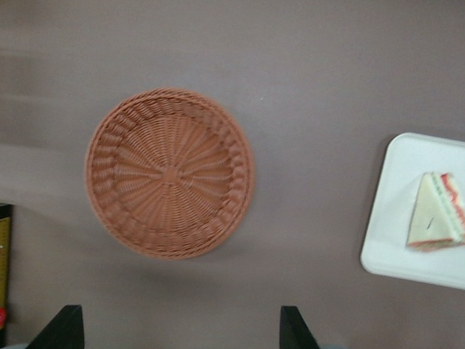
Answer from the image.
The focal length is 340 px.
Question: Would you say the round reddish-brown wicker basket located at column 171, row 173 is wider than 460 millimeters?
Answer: Nope.

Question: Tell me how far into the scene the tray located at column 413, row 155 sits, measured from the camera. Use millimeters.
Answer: It's 609 millimeters away.

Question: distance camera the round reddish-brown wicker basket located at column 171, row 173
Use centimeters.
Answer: 61.8 centimeters or so.

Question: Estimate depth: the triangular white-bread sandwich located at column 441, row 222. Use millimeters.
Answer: Approximately 576 millimeters.

